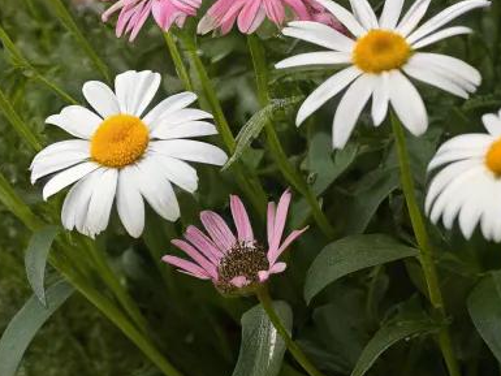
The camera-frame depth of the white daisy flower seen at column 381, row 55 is 929 millimeters.
